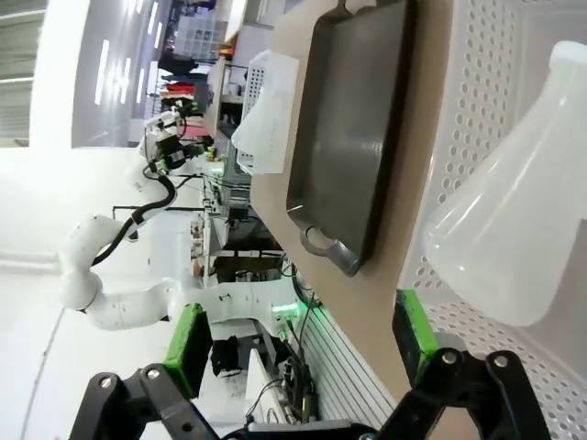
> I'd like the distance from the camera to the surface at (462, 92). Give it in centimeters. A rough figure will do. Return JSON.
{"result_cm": 20}
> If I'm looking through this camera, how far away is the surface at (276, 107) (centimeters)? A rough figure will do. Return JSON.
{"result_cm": 70}
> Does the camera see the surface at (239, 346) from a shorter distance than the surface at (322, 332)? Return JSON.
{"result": false}
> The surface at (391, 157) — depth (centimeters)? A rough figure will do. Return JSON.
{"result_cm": 37}
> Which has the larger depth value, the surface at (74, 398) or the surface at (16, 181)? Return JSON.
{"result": "surface at (16, 181)"}
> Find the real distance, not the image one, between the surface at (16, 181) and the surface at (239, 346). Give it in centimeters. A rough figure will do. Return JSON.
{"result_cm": 390}
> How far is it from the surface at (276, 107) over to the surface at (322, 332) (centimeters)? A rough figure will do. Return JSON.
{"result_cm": 57}
